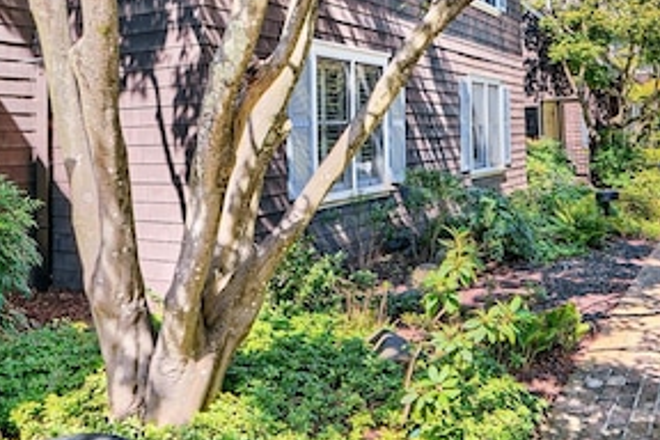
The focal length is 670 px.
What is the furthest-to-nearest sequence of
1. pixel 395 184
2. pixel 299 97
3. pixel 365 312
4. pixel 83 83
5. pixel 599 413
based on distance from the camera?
pixel 395 184 > pixel 299 97 > pixel 365 312 > pixel 599 413 > pixel 83 83

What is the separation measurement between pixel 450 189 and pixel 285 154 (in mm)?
3059

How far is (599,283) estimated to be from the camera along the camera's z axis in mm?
7673

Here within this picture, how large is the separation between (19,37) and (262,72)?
417 cm

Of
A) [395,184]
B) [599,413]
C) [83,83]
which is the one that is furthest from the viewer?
[395,184]

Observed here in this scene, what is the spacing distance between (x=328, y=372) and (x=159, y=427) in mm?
1220

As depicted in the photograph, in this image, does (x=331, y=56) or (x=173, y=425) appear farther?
(x=331, y=56)

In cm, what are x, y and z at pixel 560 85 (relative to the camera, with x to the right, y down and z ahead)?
(658, -384, 1831)

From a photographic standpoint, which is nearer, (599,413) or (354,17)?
(599,413)

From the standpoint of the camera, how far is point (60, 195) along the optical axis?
6.92 meters

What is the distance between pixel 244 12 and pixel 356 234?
4870 mm

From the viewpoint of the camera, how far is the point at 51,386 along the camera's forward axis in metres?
4.33

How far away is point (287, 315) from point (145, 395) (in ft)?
6.77

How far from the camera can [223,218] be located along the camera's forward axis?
3.77m

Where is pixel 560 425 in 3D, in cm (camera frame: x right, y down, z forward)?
(141, 122, 414)

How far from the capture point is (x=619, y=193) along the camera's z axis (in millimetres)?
13050

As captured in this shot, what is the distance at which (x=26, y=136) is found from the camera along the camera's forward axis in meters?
6.76

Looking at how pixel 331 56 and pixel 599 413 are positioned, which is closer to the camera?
pixel 599 413

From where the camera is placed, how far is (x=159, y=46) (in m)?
6.07

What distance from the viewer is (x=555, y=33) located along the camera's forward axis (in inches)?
636

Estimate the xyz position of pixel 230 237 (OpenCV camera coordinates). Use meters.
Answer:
(-0.55, 0.08, 3.83)

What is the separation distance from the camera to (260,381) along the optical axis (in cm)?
433

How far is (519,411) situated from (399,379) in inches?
33.0
